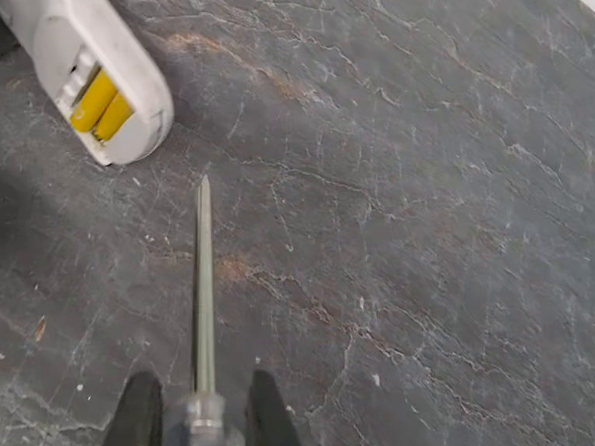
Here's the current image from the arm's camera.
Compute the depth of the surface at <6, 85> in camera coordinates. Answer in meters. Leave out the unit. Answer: 0.207
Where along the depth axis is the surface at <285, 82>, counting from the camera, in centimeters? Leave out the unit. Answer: 28.1
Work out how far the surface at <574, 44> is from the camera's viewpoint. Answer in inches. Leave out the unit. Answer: 16.6
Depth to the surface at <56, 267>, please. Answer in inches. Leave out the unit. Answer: 7.9
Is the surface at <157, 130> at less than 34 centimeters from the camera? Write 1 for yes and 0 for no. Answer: 1
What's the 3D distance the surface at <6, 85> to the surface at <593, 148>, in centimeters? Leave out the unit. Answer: 36.6
